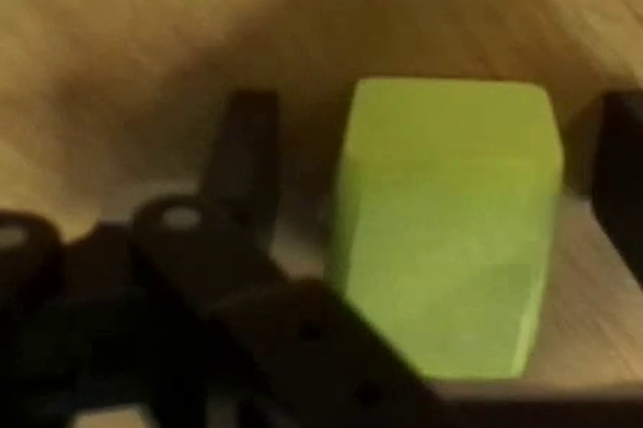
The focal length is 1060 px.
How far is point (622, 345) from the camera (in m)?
0.181
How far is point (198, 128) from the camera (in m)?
0.163
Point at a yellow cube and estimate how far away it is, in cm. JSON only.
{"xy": [449, 226], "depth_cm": 14.4}
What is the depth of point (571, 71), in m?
0.162
